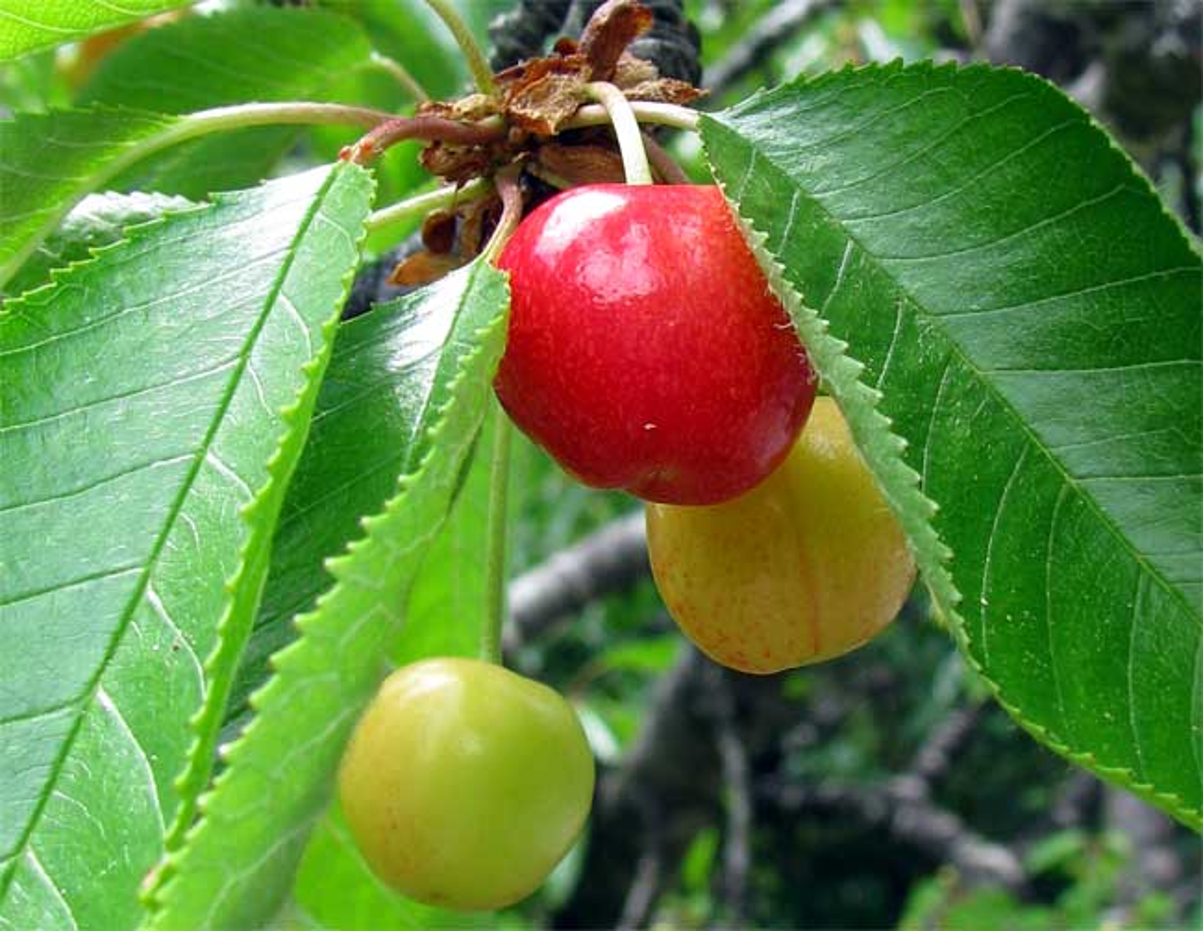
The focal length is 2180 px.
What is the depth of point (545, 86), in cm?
14.4
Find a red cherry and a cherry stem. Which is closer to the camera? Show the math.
Red cherry: at (648, 345), depth: about 12.7 cm
Cherry stem: at (496, 537), depth: about 14.9 cm
Compare the depths: 12.7 < 14.9
Closer to the camera: red cherry
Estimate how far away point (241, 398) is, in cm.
12.6
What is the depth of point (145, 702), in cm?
12.1
